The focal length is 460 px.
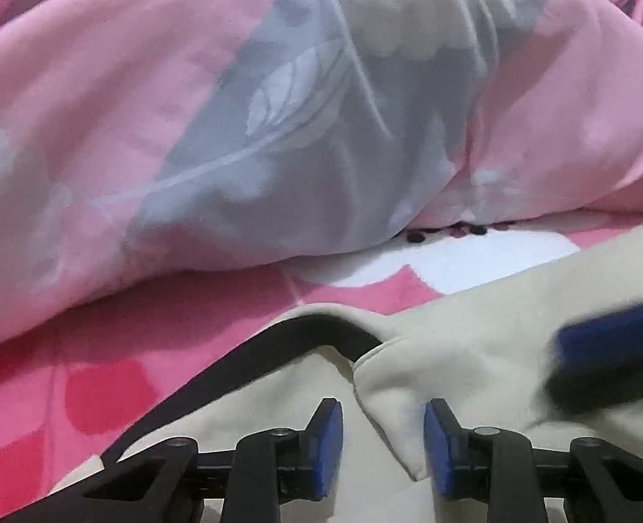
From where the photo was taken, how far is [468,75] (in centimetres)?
21.7

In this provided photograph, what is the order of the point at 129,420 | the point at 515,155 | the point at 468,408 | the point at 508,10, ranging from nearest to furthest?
the point at 468,408 < the point at 129,420 < the point at 508,10 < the point at 515,155

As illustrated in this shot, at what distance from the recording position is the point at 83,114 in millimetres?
165

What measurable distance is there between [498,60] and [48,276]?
0.24 metres

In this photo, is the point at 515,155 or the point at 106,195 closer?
the point at 106,195

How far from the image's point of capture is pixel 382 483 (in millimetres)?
130

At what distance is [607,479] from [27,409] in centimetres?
21.9

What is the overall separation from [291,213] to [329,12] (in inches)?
3.63

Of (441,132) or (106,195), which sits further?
(441,132)

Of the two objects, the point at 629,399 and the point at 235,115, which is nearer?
the point at 629,399

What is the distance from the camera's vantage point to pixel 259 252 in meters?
0.21

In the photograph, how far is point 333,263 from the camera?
9.71 inches

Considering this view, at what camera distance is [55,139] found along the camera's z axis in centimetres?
16.3

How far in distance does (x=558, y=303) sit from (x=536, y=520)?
0.409 feet

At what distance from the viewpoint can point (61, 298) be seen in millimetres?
186

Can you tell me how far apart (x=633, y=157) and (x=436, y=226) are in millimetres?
137

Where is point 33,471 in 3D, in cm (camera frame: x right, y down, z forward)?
(-11.9, 7.9, 14.6)

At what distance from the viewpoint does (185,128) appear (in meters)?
0.18

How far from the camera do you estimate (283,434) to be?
0.338 ft

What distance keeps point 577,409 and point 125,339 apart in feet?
0.64

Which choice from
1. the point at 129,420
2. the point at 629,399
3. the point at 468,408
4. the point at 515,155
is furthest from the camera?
the point at 515,155

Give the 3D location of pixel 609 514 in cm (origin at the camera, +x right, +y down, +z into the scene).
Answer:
(4.4, 3.9, 5.5)

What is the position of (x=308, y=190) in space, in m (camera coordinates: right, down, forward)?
(-0.006, -0.031, 0.206)
